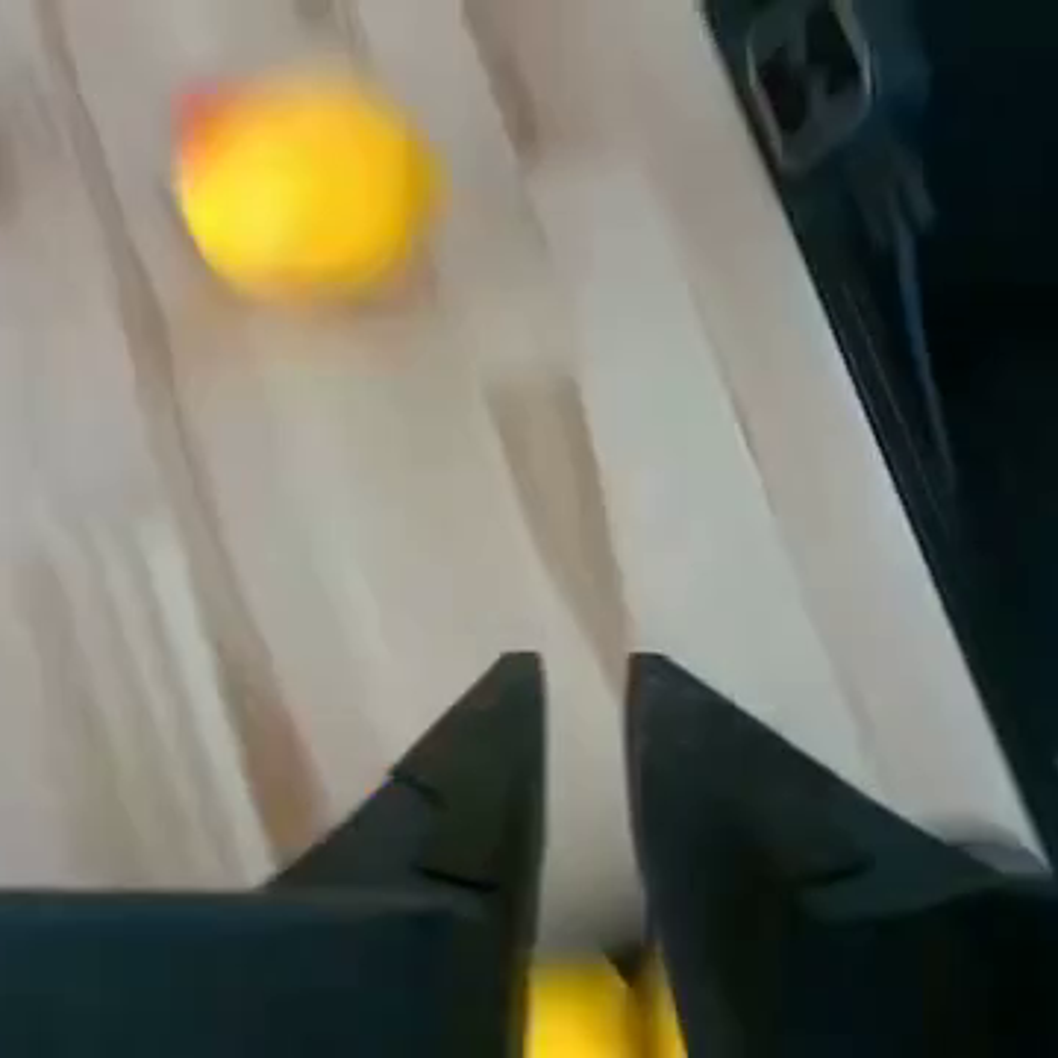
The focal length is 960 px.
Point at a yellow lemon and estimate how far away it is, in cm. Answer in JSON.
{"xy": [307, 163], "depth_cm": 23.5}
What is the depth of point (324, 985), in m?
0.04
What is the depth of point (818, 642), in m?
0.30
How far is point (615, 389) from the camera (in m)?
0.30
